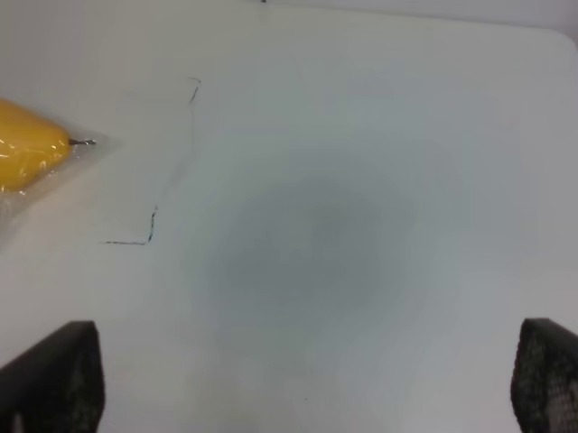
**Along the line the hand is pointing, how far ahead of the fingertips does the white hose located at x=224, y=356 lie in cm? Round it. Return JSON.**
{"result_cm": null}

**Where does the pear located at x=26, y=149 sit, left or right, with respect to the gripper? Return JSON.**
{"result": "left"}

